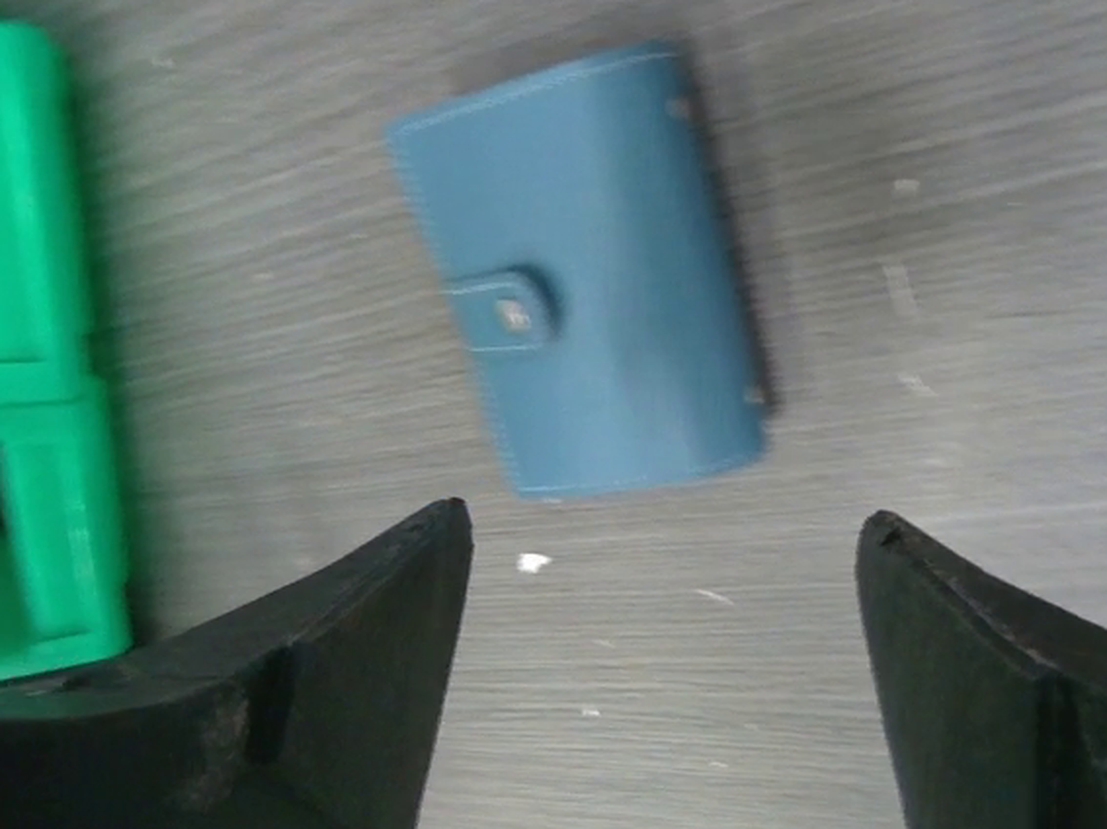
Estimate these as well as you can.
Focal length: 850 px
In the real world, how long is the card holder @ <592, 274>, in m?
Somewhere around 0.102 m.
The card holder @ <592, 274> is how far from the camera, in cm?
About 20.1 cm.
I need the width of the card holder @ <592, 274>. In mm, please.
It measures about 73 mm.
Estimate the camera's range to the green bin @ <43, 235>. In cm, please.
26.3 cm or so.
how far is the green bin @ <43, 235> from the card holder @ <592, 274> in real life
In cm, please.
My estimate is 19.1 cm.
